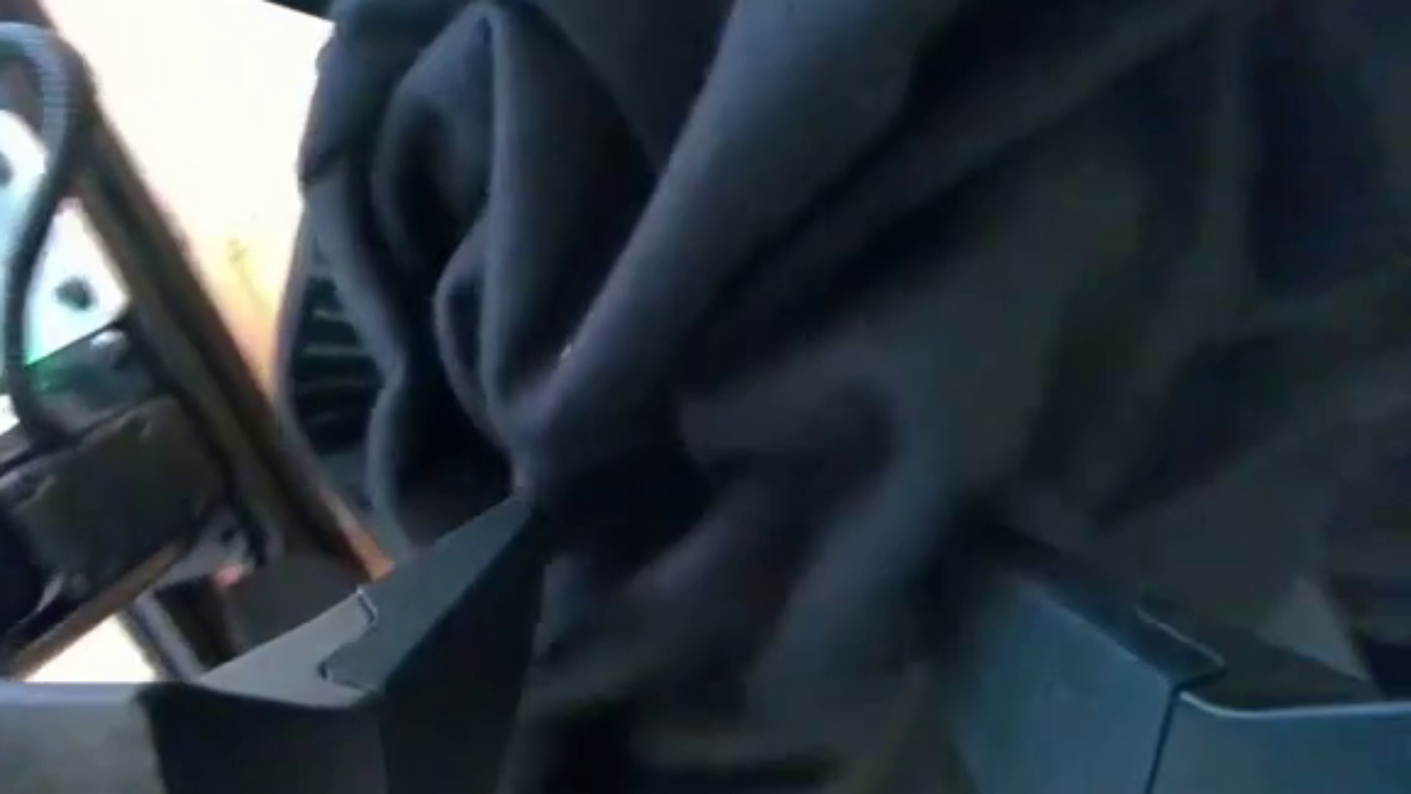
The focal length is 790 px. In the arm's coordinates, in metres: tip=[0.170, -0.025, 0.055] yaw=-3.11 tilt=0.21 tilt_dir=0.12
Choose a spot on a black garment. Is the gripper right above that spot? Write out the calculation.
Black garment: pixel (655, 428)
Spot straight below the gripper: (709, 524)
Gap right in the image ≈ -0.005 m
Gap up in the image ≈ 0.017 m
Image right, in the arm's axes = (cos(yaw), sin(yaw)) = (cos(-3.11), sin(-3.11)) = (-1.000, -0.032)
Image up, in the arm's axes = (-sin(yaw), cos(yaw)) = (0.032, -1.000)
Move = gap right × image right + gap up × image up = -0.005 × (-1.000, -0.032) + 0.017 × (0.032, -1.000) = (0.006, -0.017) m
Target = tip + move = (0.170, -0.025) + (0.006, -0.017) = (0.176, -0.042) m
Length of the move = √(0.006² + (-0.017)²) = 0.018 m
Lined up (within 0.02 m)? 0.018 < 0.02, so yes
